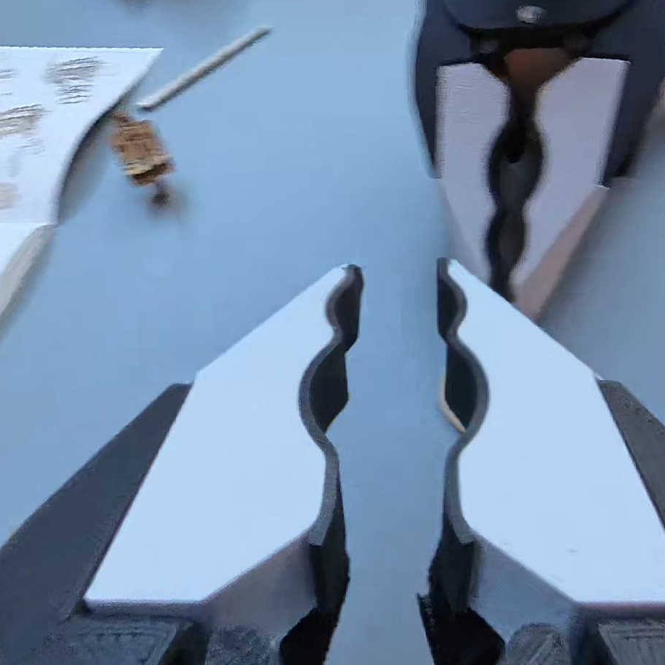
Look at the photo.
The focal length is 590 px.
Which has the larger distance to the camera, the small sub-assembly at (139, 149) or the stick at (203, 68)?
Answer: The stick.
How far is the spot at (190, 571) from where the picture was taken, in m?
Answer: 0.070m.
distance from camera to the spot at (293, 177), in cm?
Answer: 29.6cm.
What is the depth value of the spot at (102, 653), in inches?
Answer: 2.5in.
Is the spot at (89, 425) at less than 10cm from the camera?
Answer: No.
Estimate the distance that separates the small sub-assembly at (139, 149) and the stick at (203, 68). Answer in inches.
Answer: 3.9in.
